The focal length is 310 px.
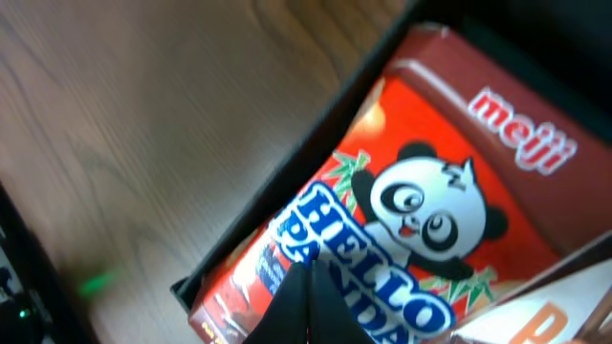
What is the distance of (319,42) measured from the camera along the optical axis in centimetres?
18.1

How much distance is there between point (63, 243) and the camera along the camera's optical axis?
350 mm

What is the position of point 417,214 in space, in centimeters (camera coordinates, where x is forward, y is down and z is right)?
(8.7, 1.2, 3.2)

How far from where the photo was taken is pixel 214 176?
23.2 cm

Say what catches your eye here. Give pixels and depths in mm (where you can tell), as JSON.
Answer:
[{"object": "container wall", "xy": [286, 182]}, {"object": "box", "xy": [449, 182], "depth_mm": 82}]

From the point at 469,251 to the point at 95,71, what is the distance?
0.33 metres

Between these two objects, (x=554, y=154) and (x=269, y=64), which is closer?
(x=554, y=154)

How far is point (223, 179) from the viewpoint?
0.23 metres

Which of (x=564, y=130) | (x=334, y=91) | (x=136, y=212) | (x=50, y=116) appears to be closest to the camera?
(x=564, y=130)

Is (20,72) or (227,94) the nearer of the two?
(227,94)

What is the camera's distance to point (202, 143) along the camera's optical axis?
0.764 feet

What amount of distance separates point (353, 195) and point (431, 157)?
0.081 ft

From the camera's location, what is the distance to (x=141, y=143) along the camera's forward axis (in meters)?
0.27

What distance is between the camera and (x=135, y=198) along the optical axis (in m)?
0.28

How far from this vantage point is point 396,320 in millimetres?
94

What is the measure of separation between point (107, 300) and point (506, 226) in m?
0.37

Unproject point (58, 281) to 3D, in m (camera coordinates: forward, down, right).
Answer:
(0.366, 0.132, -0.292)

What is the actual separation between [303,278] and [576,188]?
0.07 metres
